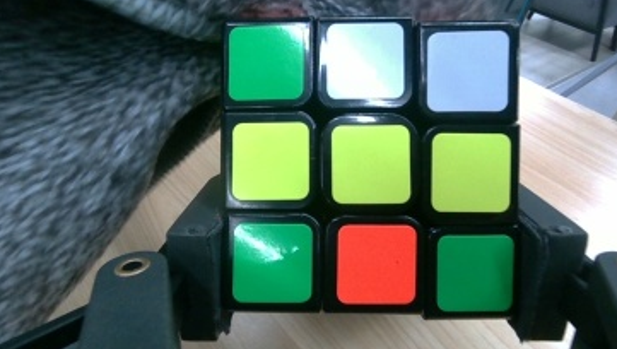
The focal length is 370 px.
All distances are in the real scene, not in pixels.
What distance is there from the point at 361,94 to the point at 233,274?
4.5 centimetres

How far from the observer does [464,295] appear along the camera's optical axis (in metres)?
0.075

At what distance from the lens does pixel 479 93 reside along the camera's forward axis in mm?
72

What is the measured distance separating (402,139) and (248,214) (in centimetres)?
3.5

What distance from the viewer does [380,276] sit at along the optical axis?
7.6 cm

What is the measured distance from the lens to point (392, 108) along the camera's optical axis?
0.074 m

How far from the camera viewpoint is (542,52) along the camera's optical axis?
8.280 feet

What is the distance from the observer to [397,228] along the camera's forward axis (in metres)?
0.075

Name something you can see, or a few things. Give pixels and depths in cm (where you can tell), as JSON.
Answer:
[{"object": "cube", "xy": [368, 166], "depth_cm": 7.5}, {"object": "cloth", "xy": [70, 120]}]

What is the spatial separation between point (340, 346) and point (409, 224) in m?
0.131

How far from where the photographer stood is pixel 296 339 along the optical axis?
0.183 meters

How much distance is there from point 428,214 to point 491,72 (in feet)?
0.102

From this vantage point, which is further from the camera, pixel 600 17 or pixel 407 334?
pixel 600 17

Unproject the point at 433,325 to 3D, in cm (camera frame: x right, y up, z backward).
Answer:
(6.7, -8.1, -19.6)

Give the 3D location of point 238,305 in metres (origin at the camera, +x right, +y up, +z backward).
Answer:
(-0.015, -0.028, -0.079)

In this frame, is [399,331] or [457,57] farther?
[399,331]

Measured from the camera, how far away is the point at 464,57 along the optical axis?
72mm

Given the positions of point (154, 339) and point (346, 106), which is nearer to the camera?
point (154, 339)
